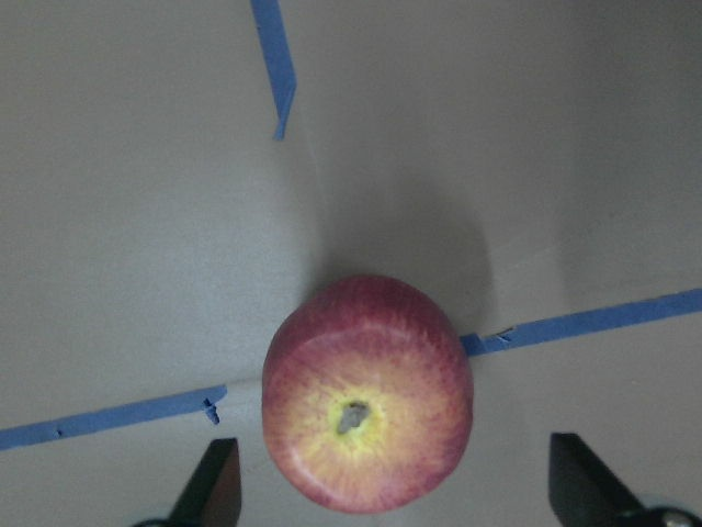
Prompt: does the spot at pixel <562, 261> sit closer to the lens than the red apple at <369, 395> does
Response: No.

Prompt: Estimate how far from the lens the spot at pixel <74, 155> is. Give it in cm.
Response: Approximately 20.1 centimetres.

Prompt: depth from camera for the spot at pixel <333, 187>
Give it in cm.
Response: Approximately 20.0 centimetres.

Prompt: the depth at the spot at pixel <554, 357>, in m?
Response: Approximately 0.212 metres.

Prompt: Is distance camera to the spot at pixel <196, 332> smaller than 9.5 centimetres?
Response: No.

